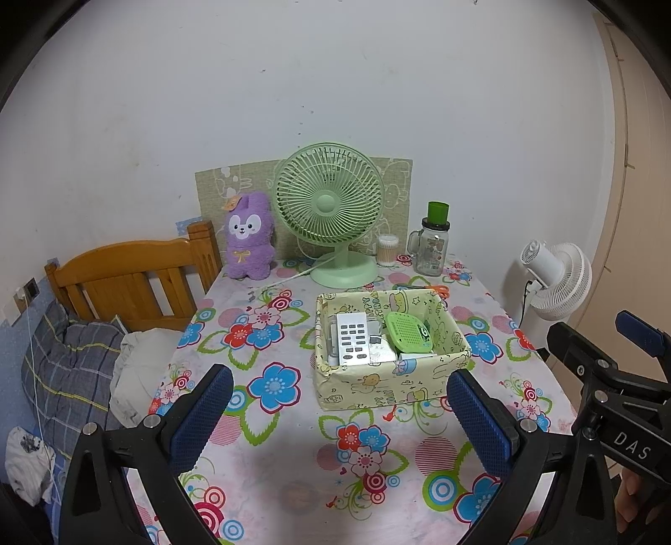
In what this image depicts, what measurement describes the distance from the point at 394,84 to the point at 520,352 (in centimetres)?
69.1

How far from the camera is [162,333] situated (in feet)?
1.787

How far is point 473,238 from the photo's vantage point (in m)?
0.751

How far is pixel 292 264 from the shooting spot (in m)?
0.705

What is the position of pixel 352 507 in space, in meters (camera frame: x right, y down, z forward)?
(0.017, 0.242, 0.217)

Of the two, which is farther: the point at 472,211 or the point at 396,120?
the point at 472,211

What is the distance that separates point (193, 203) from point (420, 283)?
2.141 ft

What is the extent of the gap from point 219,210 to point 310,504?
2.300 feet

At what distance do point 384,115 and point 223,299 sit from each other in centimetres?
61.3

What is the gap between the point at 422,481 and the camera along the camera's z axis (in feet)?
0.781

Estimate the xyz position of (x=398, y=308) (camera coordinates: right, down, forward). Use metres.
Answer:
(0.099, 0.025, 0.418)

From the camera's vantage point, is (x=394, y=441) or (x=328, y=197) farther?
(x=328, y=197)

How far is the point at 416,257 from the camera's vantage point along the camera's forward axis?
25.31 inches

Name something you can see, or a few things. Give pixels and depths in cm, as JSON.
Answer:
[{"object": "flowered tablecloth", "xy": [269, 470], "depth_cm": 25.5}, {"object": "white remote", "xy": [353, 338], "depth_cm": 36.1}]

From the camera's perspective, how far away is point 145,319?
0.772m

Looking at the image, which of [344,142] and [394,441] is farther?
[344,142]

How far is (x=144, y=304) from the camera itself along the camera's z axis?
0.739 metres

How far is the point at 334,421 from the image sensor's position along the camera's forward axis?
0.318 m
